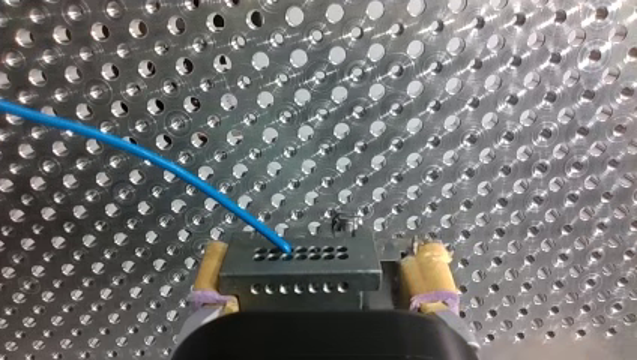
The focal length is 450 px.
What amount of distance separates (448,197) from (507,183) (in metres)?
0.034

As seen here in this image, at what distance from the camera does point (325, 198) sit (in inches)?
10.57

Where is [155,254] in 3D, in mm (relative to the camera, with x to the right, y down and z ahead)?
(-104, 39, 286)

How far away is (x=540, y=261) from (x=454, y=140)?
10.0 centimetres

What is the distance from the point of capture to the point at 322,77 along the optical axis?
0.240 meters

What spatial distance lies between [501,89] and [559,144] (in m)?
0.048

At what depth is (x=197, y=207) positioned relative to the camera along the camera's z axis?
0.273m

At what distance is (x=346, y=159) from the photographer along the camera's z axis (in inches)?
10.19

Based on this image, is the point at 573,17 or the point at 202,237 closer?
the point at 573,17

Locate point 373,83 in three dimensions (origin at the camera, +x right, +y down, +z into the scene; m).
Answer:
(0.028, -0.058, 0.241)

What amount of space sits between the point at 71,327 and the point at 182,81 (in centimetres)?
19.2

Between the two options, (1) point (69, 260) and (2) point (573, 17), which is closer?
(2) point (573, 17)

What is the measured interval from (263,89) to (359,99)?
0.171ft

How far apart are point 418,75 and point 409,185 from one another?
6.2cm

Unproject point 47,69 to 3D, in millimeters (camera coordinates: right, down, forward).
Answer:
(-144, -65, 240)

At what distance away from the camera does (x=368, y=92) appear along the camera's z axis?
0.797 feet

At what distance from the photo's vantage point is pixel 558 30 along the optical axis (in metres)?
0.231

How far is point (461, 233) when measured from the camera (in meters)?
0.275

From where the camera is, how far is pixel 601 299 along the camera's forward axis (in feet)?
0.963

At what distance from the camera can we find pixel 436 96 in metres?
0.244
